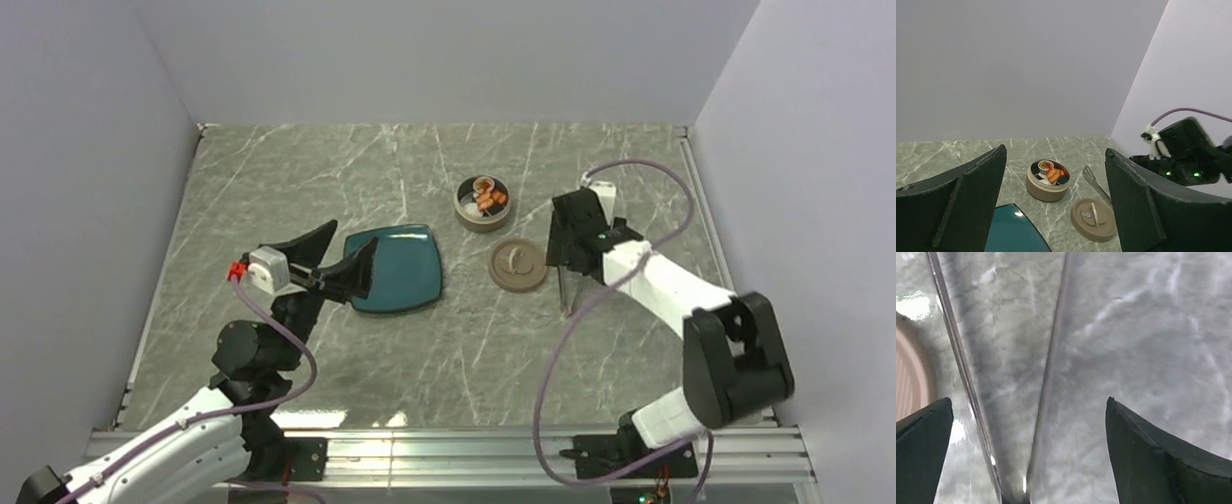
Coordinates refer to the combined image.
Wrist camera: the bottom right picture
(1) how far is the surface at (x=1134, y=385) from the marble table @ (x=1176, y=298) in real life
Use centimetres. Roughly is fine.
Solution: Just about 6 centimetres.
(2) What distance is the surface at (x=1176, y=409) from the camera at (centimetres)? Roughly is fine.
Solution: About 23 centimetres.
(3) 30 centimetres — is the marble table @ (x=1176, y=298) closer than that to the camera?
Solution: Yes
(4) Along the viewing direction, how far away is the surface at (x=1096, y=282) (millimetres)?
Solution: The depth is 204 millimetres.
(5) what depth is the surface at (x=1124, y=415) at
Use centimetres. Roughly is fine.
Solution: Approximately 12 centimetres.
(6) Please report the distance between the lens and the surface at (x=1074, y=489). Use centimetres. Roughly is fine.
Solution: It's 23 centimetres away.
